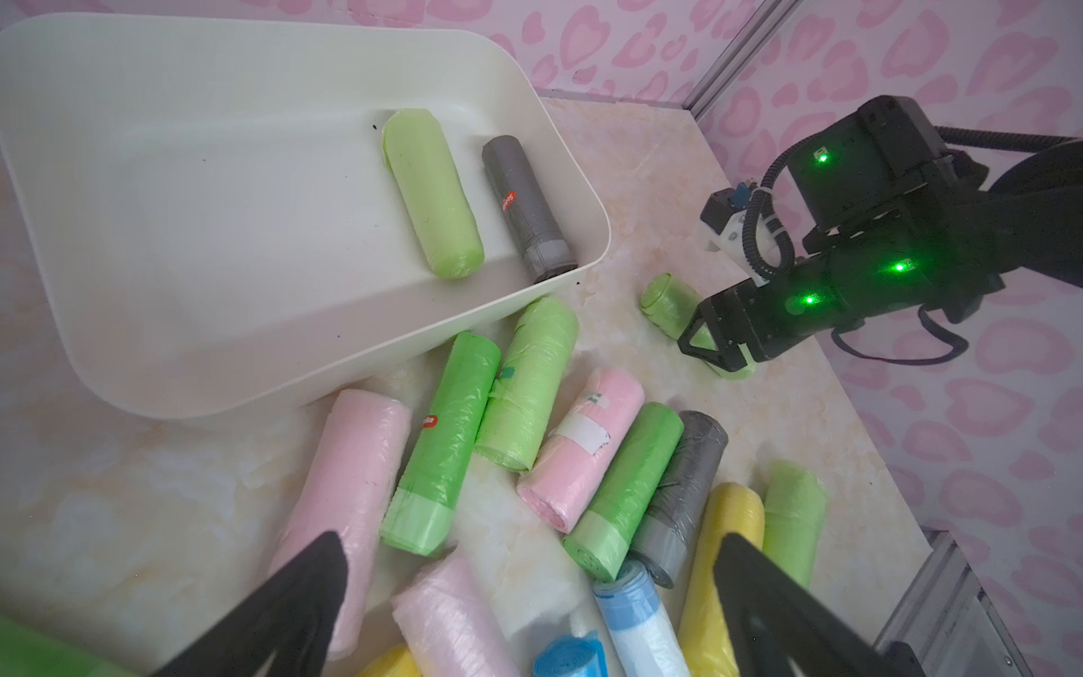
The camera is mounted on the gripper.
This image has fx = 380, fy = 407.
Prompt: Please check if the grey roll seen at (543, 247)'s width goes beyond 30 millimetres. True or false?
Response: true

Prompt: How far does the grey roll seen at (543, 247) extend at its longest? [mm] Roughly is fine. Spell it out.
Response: one hundred forty-eight millimetres

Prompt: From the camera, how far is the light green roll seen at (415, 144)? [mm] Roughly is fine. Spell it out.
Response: three hundred thirty-two millimetres

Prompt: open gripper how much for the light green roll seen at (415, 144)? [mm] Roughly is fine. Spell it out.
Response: fifty millimetres

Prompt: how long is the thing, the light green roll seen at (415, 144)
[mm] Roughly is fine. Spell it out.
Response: one hundred fifty-one millimetres

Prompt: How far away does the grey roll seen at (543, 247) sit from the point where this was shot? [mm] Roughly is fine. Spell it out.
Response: three hundred fifty-four millimetres

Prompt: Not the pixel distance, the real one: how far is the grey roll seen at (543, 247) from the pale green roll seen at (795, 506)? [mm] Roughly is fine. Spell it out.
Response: three hundred thirty-six millimetres

